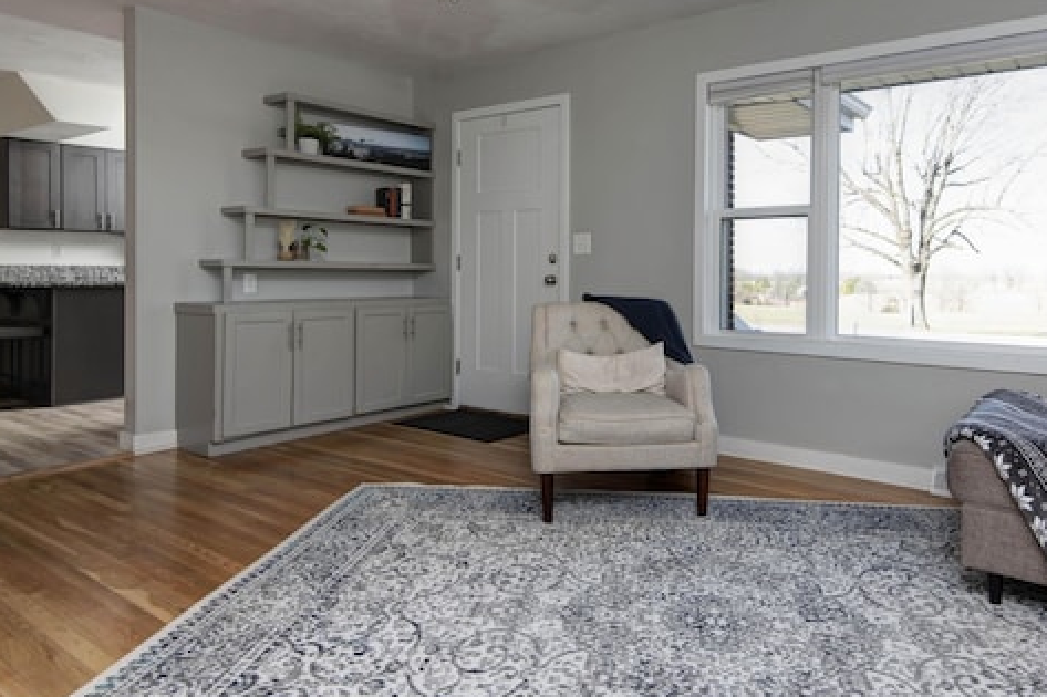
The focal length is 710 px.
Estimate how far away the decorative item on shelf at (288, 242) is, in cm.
448.0
